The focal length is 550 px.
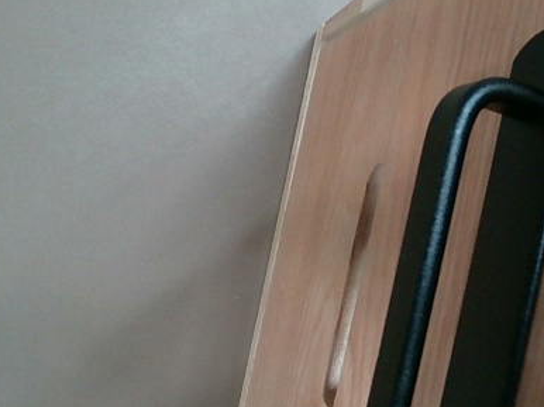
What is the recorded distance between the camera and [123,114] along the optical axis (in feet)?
1.22

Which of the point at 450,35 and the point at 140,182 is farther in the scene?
the point at 140,182

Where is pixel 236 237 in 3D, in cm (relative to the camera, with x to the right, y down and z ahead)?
(-2.5, 2.4, 39.1)

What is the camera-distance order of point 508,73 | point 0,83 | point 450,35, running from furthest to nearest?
point 0,83 > point 450,35 > point 508,73

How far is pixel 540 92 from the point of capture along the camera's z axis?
0.15 meters

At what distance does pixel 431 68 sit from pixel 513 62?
0.191ft

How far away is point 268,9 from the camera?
39.1 centimetres

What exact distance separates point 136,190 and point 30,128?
0.238 feet

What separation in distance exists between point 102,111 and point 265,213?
12.7cm

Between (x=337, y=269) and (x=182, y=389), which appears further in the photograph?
(x=182, y=389)

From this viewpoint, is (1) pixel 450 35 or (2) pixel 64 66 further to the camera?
(2) pixel 64 66

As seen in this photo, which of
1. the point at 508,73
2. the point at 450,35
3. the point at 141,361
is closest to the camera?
the point at 508,73

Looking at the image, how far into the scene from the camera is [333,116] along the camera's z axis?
333 millimetres

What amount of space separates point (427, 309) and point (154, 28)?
29.8 centimetres

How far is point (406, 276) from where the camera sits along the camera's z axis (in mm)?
142

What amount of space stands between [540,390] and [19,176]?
0.32 meters

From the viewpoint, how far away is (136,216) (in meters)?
0.37

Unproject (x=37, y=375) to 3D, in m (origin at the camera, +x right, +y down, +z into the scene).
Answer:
(-0.151, 0.112, 0.361)

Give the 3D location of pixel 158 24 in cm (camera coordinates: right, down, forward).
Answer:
(-7.3, -11.7, 37.4)

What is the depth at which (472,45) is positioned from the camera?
0.20 meters

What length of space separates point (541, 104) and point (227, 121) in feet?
0.87

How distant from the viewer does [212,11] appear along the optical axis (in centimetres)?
38.2

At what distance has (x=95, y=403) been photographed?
1.215 feet
